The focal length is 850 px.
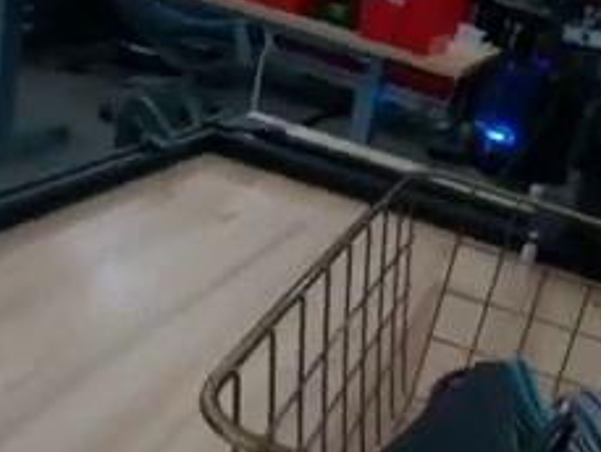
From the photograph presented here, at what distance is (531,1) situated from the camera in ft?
11.17

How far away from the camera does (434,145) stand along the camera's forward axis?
3.83m

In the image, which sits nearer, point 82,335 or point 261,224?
point 82,335

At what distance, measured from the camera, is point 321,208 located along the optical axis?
74.3 centimetres

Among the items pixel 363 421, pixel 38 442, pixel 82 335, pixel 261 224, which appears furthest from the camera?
pixel 261 224

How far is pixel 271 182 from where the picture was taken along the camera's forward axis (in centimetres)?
78.6

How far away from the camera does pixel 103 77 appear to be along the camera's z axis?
432.6cm

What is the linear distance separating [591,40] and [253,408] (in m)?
0.33

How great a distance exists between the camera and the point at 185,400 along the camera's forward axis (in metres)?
0.44

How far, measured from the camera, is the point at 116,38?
433.5 centimetres

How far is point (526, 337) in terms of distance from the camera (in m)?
0.57

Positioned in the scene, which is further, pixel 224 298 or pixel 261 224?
pixel 261 224

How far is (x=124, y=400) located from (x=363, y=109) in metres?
2.31

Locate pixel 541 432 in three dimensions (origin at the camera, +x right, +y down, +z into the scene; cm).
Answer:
(11.2, 9.7, 38.3)

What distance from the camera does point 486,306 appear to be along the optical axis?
62.8 centimetres

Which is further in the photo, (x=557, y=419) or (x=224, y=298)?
(x=224, y=298)

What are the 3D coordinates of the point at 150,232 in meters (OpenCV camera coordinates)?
(-0.099, 0.005, 0.630)

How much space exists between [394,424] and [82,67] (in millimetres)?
4145

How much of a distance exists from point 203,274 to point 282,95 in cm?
365.2

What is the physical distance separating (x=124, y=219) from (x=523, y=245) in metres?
0.33

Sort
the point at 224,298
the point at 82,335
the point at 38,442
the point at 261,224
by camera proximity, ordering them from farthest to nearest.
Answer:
the point at 261,224, the point at 224,298, the point at 82,335, the point at 38,442

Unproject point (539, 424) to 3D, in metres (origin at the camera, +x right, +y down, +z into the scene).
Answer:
(0.114, 0.096, 0.395)

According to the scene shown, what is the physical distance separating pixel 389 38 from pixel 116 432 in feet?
6.65
